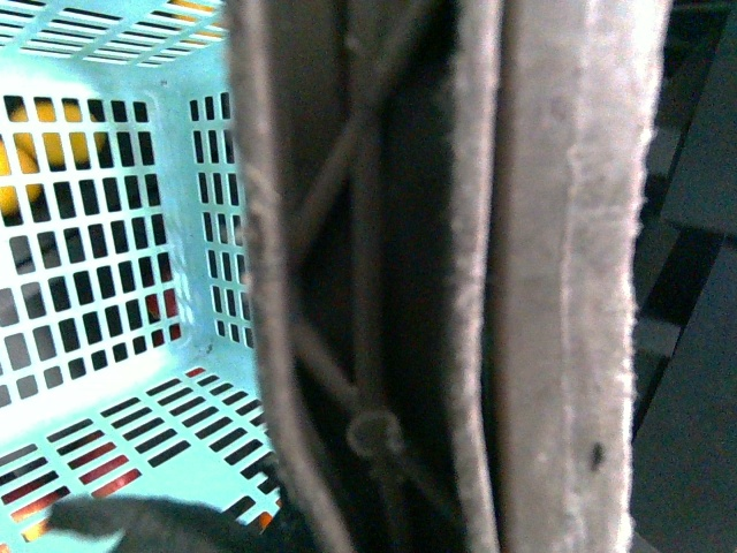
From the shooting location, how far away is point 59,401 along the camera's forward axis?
0.950ft

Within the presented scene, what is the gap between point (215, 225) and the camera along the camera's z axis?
326mm

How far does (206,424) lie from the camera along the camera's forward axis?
28.6 centimetres

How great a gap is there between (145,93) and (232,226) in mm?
98

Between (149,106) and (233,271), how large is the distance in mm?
119

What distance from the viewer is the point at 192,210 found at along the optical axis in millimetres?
325

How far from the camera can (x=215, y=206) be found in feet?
1.057

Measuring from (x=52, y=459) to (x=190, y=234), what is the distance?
160 millimetres

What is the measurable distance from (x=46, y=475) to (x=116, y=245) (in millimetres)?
141

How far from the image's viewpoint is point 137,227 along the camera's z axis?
0.306 metres

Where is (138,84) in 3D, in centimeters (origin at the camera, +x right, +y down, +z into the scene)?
(-14.3, -12.4, 28.5)

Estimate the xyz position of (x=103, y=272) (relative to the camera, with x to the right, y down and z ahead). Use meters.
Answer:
(-0.177, -0.007, 0.305)

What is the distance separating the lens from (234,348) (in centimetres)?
35.0

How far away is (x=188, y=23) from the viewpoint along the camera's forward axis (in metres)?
0.215

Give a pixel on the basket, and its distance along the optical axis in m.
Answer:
[104, 380], 0.308 m
